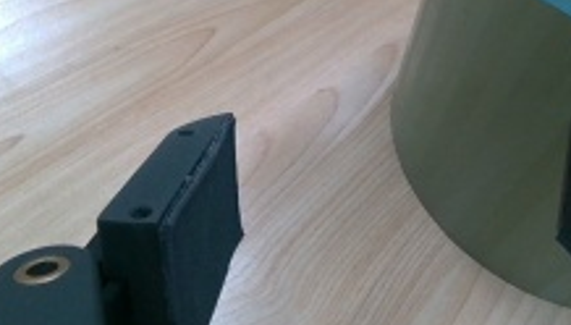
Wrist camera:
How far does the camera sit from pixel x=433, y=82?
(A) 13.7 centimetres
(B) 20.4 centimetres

B

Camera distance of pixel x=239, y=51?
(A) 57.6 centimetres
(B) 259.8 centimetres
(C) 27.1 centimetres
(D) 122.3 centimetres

C

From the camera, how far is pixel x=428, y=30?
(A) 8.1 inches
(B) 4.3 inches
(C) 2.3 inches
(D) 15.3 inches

A

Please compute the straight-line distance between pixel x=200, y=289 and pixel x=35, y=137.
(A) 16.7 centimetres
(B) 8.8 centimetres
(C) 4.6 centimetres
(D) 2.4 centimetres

A

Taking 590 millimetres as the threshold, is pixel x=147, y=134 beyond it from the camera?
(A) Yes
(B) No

B

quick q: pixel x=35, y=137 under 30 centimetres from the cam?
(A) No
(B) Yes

B

